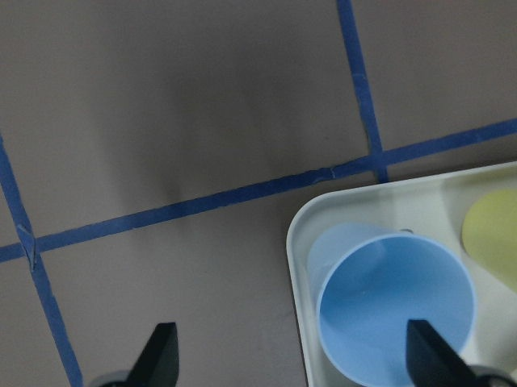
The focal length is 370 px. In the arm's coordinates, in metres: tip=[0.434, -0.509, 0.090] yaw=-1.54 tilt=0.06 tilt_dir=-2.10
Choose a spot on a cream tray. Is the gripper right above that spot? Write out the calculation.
Cream tray: at (297, 266)
Going straight down, the gripper lands at: (272, 262)
Gap right in the picture ~ 0.016 m
Gap up in the picture ~ -0.002 m
Picture right, in the arm's axes = (cos(yaw), sin(yaw)) = (cos(-1.54), sin(-1.54)) = (0.031, -1.000)
Picture up, in the arm's axes = (-sin(yaw), cos(yaw)) = (1.000, 0.031)
Move = gap right * picture right + gap up * picture up = 0.016 * (0.031, -1.000) + (-0.002) * (1.000, 0.031) = (-0.002, -0.016) m
Goal = tip + move = (0.434, -0.509) + (-0.002, -0.016) = (0.432, -0.525) m
Distance to move = sqrt((-0.002)**2 + (-0.016)**2) = 0.016 m
Lined up (within 0.02 m)? 0.016 < 0.02, so yes
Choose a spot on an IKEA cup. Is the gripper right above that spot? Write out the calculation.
IKEA cup: at (393, 313)
Going straight down, the gripper lands at: (272, 262)
Gap right in the picture ~ 0.077 m
Gap up in the picture ~ -0.031 m
Picture right, in the arm's axes = (cos(yaw), sin(yaw)) = (cos(-1.54), sin(-1.54)) = (0.031, -1.000)
Picture up, in the arm's axes = (-sin(yaw), cos(yaw)) = (1.000, 0.031)
Move = gap right * picture right + gap up * picture up = 0.077 * (0.031, -1.000) + (-0.031) * (1.000, 0.031) = (-0.029, -0.078) m
Goal = tip + move = (0.434, -0.509) + (-0.029, -0.078) = (0.405, -0.587) m
Distance to move = sqrt((-0.029)**2 + (-0.078)**2) = 0.083 m
Lined up (within 0.02 m)? 0.083 >= 0.02, so no
